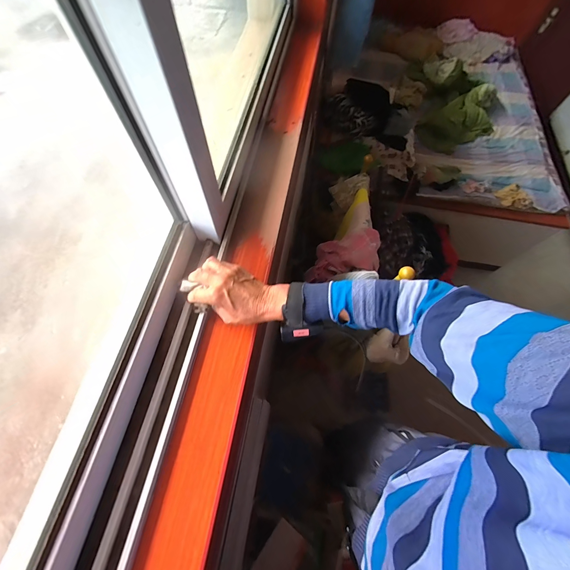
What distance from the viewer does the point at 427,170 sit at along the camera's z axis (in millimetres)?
2052

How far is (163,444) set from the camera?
400mm

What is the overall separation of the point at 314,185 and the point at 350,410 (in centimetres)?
162.5

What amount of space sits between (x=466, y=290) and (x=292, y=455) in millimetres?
1069

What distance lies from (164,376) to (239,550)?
1.644 ft

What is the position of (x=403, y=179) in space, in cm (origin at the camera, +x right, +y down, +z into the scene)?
(86.0, -77.0, 198.4)

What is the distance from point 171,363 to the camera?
0.447 meters

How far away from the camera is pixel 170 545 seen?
14.28 inches

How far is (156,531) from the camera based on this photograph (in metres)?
0.366

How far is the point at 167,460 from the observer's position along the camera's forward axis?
39.8 centimetres

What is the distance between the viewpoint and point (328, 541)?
3.461 ft

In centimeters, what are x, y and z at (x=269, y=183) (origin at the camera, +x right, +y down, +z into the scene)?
(-3.6, -23.4, 63.1)

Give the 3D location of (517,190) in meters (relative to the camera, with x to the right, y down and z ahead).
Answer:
(1.805, -0.732, 2.118)

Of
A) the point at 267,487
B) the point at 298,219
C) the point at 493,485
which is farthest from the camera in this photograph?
the point at 298,219

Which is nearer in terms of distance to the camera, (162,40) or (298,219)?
(162,40)

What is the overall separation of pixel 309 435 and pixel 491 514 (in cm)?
105.6

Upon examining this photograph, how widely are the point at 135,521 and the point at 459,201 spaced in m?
2.602

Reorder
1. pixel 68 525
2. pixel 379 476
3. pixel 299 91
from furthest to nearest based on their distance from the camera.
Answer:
pixel 299 91 → pixel 379 476 → pixel 68 525

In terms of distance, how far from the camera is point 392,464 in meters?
0.513

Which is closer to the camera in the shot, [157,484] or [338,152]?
[157,484]

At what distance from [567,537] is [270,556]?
119.8 centimetres

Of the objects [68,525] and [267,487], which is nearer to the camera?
[68,525]

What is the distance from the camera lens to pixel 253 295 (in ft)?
1.357
